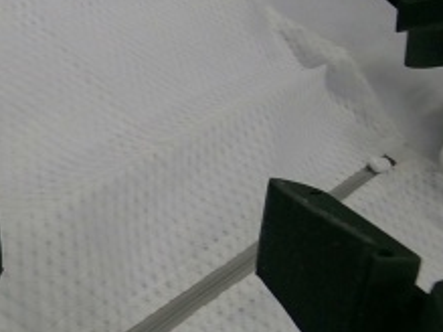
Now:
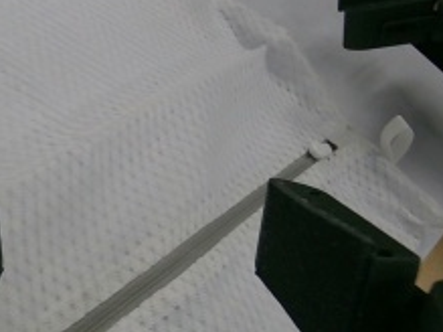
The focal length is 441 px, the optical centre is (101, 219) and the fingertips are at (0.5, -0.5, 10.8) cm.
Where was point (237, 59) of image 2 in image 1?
[298, 77]
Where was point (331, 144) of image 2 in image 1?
[390, 159]
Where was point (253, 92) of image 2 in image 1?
[314, 108]
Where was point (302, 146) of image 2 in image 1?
[362, 160]
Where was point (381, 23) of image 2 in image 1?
out of view
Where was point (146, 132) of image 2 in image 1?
[221, 140]
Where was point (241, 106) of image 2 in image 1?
[303, 120]
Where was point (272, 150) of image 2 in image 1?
[333, 163]
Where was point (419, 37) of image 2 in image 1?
out of view
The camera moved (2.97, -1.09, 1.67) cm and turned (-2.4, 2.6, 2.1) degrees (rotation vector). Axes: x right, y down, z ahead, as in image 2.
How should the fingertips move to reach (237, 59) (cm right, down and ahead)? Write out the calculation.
Same point in image 1: (298, 77)
Lens distortion: small
Without the rotation = (298, 77) rotated by (2.4, -2.6, -2.1) degrees = (272, 52)
Disparity in x = 272 - 237 = 35 px
Pixels from centre = 272 - 101 = 171 px
Depth = (focal length * move right - pixels from centre * move ahead) / disparity = (441 * 2.97 - 171 * 1.67) / 35 = (1309.77 - 285.57) / 35 = 1024.2 / 35 = 29.3 cm
Right of the camera = (x - centre x) * depth / focal length = (237 - 101) * 29.3 / 441 = 9.0 cm
Down from the camera = (y - centre y) * depth / focal length = (59 - 219) * 29.3 / 441 = -10.6 cm
From the fingertips = (right, down, depth) - fingertips = (9.0, -10.6, 29.3) - (0.5, -0.5, 10.8) = (8.5, -10.1, 18.5) cm
Between the fingers? no
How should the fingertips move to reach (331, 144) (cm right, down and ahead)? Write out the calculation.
Same point in image 1: (390, 159)
Lens distortion: small
Without the rotation = (390, 159) rotated by (2.4, -2.6, -2.1) degrees = (361, 132)
Disparity in x = 361 - 331 = 30 px
Pixels from centre = 361 - 101 = 260 px
Depth = (focal length * move right - pixels from centre * move ahead) / disparity = (441 * 2.97 - 260 * 1.67) / 30 = (1309.77 - 434.2) / 30 = 875.57 / 30 = 29.2 cm
Right of the camera: about 15.4 cm
Down from the camera: about -5.0 cm
From the fingertips = (right, down, depth) - fingertips = (15.4, -5.0, 29.2) - (0.5, -0.5, 10.8) = (14.9, -4.5, 18.4) cm
Between the fingers? no
